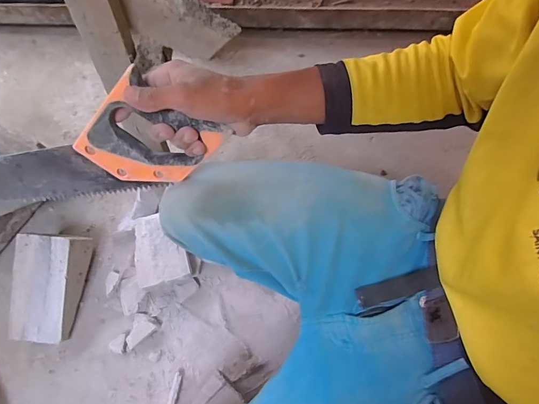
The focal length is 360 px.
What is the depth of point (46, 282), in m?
0.640
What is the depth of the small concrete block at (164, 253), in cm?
73.6
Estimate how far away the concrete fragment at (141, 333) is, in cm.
69.5
